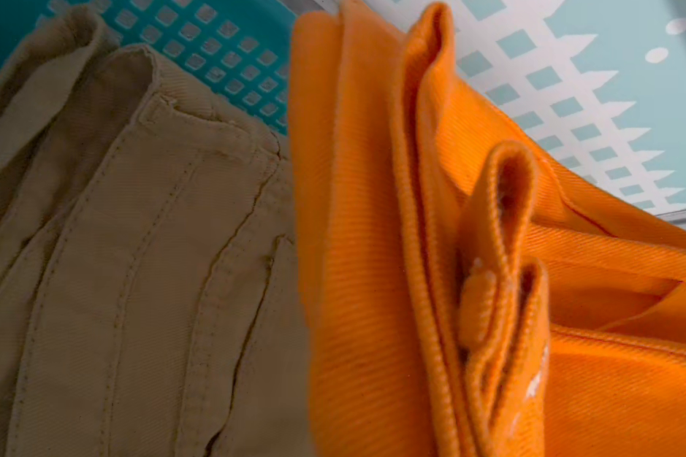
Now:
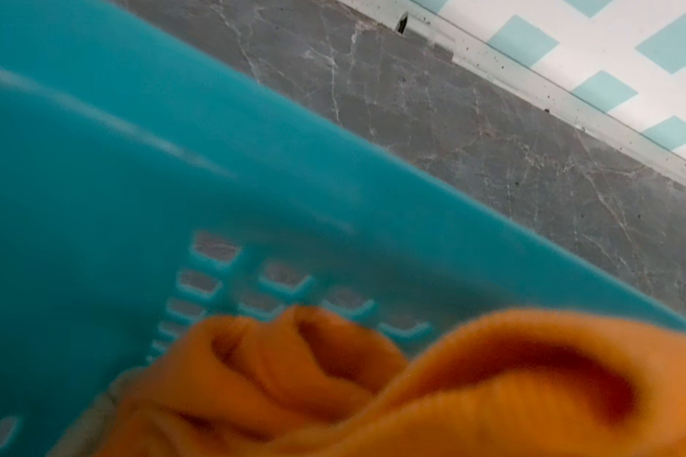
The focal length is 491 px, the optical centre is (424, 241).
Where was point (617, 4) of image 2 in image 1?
out of view
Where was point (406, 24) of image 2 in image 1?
out of view
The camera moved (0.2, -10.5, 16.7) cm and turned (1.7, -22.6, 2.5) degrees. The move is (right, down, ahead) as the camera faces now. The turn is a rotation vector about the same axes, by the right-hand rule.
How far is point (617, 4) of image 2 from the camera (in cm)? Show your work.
Match in image 1: out of view, so can't triangulate
Estimated depth ~ 23.1 cm
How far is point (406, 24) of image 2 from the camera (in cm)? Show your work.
Match in image 1: out of view, so can't triangulate
Estimated depth ~ 22.3 cm
